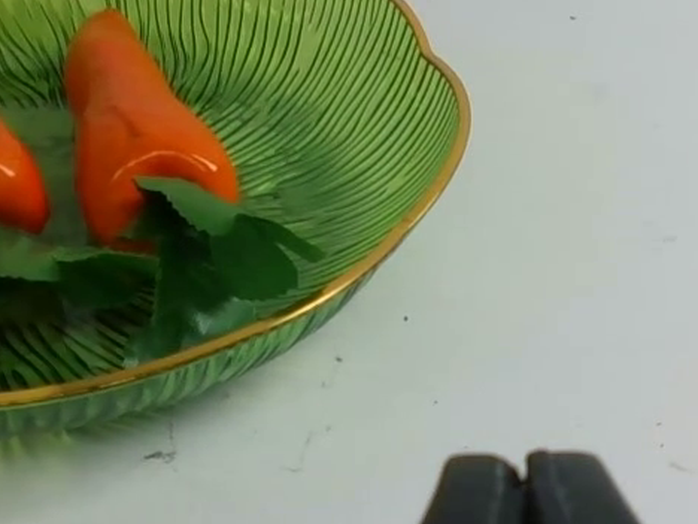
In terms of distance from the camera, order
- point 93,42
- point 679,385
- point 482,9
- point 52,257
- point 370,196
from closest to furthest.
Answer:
point 52,257, point 679,385, point 370,196, point 93,42, point 482,9

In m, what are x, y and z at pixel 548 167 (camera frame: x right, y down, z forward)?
(0.064, -0.030, 0.431)

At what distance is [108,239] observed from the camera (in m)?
0.36

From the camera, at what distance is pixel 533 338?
363 millimetres

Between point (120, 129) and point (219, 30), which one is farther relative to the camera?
point (219, 30)

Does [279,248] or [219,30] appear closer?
[279,248]

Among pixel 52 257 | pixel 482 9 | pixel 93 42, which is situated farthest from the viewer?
pixel 482 9

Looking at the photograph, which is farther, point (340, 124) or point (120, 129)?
point (340, 124)

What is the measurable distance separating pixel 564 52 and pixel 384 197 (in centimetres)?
14.2

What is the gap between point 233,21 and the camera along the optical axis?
462mm

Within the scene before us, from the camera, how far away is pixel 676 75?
0.48 metres

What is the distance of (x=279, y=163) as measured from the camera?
426 millimetres

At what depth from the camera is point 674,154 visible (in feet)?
1.44

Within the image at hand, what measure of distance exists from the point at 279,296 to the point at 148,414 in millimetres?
47

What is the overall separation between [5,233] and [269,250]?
6.8 centimetres

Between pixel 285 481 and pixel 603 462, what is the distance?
7.6 centimetres

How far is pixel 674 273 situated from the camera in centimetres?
38.6

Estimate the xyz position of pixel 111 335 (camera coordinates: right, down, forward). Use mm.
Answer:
(-60, 18, 350)

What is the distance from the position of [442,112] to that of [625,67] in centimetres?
12.6

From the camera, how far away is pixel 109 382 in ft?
0.96

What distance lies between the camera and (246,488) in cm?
32.0

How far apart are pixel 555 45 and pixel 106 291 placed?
0.23m

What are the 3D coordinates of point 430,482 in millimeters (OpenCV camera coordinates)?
(19, 52, 322)
